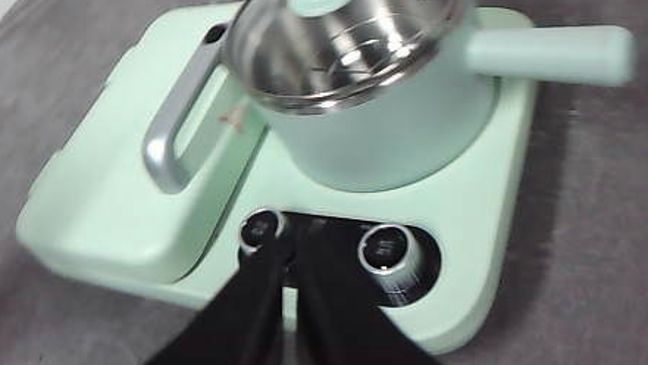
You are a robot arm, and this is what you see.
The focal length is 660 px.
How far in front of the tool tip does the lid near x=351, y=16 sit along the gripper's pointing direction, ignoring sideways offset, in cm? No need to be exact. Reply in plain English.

For the fingertips to be even with the lid near x=351, y=16, the arm must advance 28 centimetres.

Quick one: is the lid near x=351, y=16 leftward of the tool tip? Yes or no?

no

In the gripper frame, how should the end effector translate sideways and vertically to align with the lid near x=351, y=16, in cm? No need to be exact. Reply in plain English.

The in-plane displacement from the gripper axis to the lid near x=351, y=16 amounts to 4 centimetres right and 3 centimetres down.

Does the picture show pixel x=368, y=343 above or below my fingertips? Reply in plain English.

Pixel x=368, y=343 appears below the fingertips in the picture.

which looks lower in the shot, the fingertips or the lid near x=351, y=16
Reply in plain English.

The fingertips are lower in the shot.

